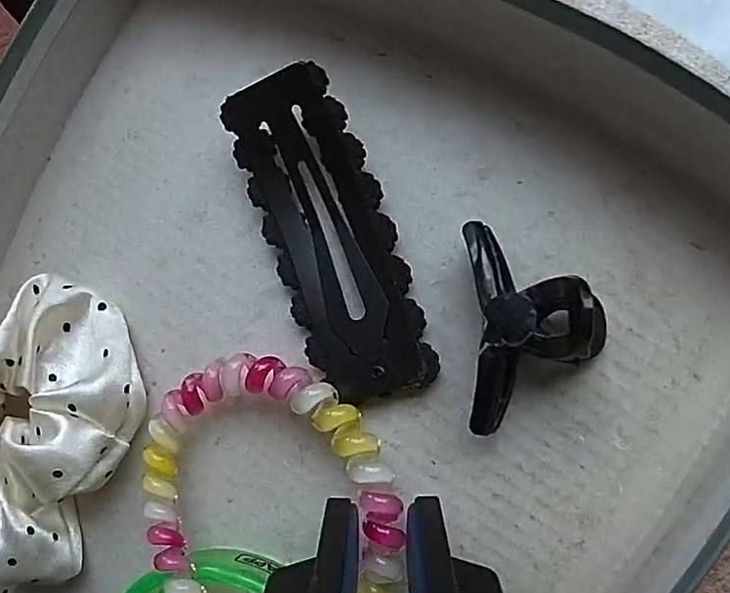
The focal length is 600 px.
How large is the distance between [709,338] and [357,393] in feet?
0.265

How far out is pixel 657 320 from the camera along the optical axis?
0.121 metres

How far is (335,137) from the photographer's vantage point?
137 mm

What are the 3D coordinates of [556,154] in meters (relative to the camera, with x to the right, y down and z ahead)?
(0.043, -0.033, 0.130)

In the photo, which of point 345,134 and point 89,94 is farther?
point 89,94

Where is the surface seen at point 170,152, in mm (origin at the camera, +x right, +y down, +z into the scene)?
(-55, -41, 160)

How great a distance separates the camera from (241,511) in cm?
14.3

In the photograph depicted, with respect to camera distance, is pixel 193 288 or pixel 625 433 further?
pixel 193 288

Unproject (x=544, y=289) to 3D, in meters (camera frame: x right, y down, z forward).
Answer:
(0.034, -0.002, 0.113)

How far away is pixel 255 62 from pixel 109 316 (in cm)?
7.9

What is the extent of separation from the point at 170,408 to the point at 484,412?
73 millimetres

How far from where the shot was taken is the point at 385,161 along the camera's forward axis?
141 millimetres

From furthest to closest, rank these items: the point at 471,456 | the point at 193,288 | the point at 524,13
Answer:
the point at 193,288 > the point at 471,456 > the point at 524,13

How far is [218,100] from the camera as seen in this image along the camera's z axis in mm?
157

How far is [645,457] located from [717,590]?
0.042 metres

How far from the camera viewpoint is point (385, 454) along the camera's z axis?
13.5 cm

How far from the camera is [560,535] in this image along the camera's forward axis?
12.2 cm

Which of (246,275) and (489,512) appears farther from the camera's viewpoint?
(246,275)

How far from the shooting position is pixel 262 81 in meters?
0.137

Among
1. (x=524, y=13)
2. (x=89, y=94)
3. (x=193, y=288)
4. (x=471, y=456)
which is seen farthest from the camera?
(x=89, y=94)

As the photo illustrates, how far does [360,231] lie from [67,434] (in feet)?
0.291

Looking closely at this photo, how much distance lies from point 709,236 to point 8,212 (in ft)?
0.665

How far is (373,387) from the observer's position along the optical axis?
0.429 feet
